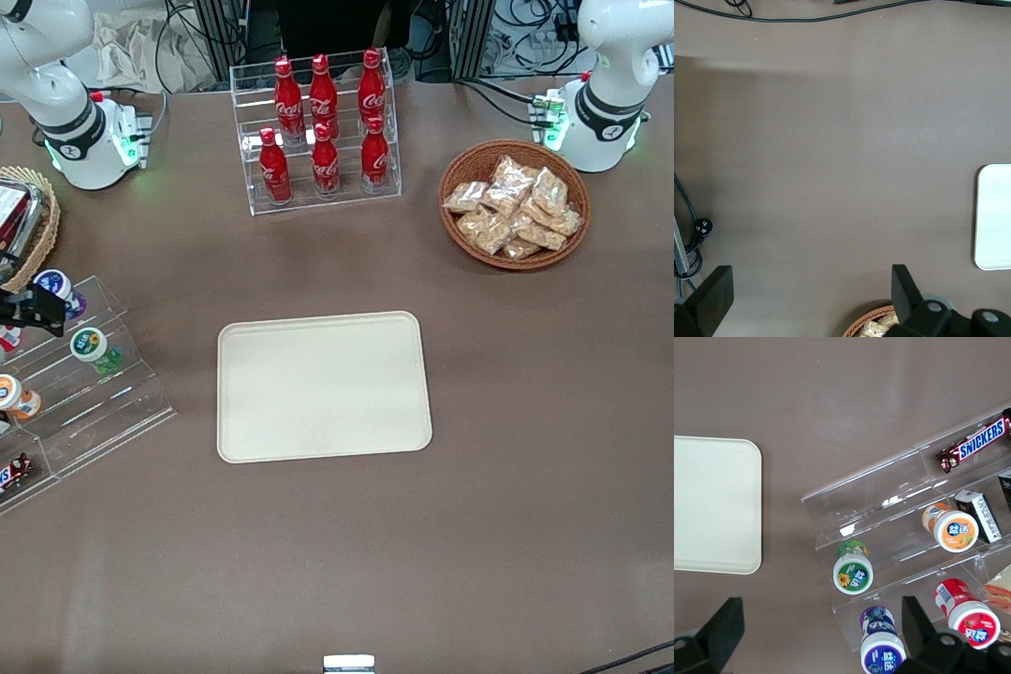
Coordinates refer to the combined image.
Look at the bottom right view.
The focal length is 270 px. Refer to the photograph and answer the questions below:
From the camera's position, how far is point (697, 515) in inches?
20.89

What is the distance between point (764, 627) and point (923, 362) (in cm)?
60.4

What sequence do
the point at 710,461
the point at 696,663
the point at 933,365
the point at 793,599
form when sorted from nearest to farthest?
1. the point at 696,663
2. the point at 933,365
3. the point at 710,461
4. the point at 793,599

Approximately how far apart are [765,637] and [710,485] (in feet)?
1.113

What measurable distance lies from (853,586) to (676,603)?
0.428m

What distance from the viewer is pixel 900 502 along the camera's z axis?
0.516 m

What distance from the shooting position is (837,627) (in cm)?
56.8

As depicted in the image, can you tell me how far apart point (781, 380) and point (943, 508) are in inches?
14.05

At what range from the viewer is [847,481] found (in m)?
0.513

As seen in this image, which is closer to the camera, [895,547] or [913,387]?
[913,387]

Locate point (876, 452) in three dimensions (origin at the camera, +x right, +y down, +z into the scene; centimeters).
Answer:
(6.3, -9.8, 50.2)

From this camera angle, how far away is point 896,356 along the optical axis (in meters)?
0.472

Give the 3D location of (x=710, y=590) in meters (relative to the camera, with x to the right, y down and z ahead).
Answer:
(-0.275, 0.177, 0.561)

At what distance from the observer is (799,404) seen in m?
0.491

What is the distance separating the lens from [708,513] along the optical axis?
529 mm

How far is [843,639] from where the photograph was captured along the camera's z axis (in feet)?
1.880

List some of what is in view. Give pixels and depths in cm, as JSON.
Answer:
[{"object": "red-lidded bottle", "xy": [969, 614], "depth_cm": 31.0}]

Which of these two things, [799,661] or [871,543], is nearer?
[871,543]
